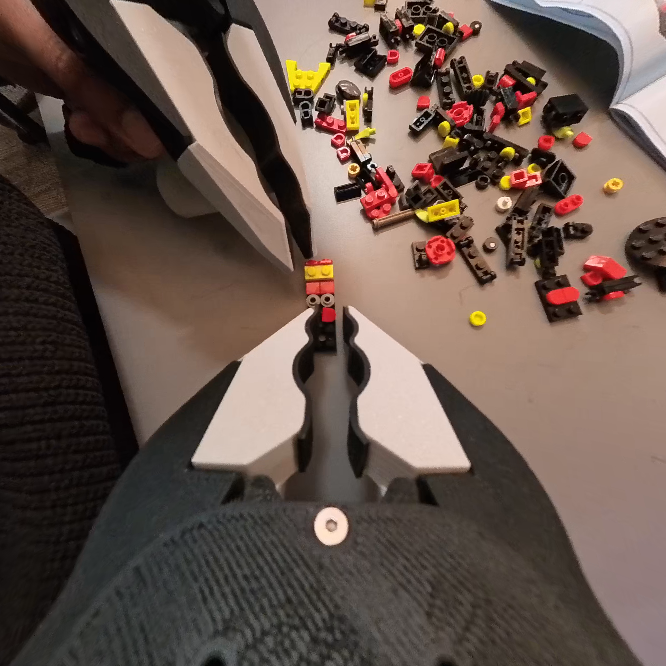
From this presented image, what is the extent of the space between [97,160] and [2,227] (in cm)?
6.9

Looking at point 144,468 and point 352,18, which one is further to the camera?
point 352,18

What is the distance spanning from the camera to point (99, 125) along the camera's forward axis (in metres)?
0.131

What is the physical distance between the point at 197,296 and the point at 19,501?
113mm

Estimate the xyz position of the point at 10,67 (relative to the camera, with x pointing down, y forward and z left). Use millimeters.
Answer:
(-125, 132, 152)

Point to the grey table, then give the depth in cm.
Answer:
(504, 396), 14.8 cm

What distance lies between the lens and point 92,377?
13.6 centimetres

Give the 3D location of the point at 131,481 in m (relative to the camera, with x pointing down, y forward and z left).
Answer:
(0.032, 0.060, 0.043)

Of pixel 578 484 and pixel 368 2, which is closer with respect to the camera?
pixel 578 484

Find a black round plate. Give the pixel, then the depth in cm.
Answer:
(648,245), 15.3 cm

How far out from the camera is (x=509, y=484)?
6.0 centimetres

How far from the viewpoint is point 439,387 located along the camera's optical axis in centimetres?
8.5

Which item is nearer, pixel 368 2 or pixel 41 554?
pixel 41 554

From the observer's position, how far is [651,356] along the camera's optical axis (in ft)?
0.483

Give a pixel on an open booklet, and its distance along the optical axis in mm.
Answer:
[630,54], 158 mm

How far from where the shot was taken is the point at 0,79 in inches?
6.17

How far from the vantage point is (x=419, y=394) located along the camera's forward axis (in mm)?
82

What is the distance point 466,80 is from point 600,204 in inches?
4.54

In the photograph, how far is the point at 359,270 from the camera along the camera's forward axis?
6.56 inches

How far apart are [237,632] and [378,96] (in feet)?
0.836
